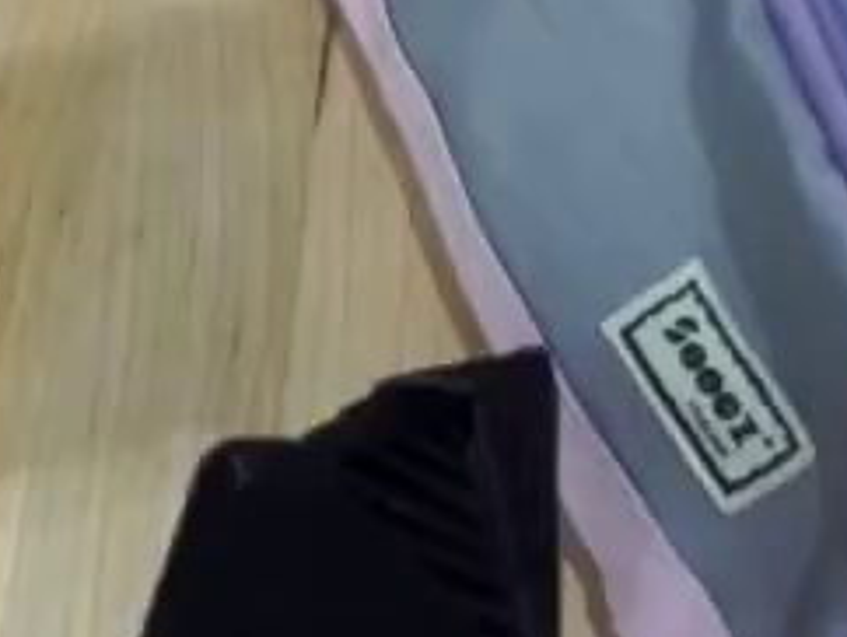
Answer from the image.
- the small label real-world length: 3.7 centimeters
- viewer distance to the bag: 20.8 centimeters
